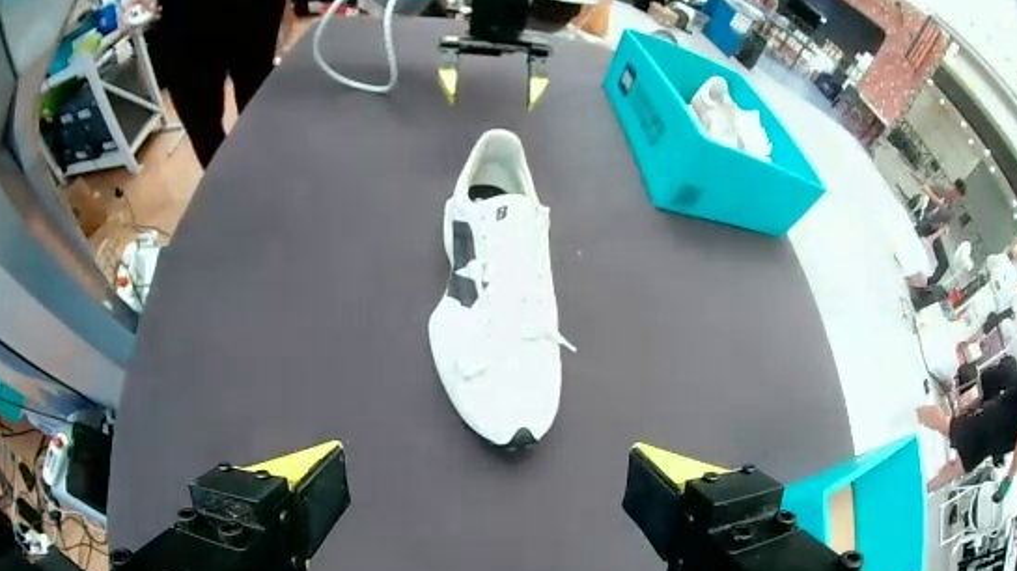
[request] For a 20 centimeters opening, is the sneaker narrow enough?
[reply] Yes
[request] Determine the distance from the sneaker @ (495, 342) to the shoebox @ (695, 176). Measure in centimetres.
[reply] Close to 37.4 centimeters.
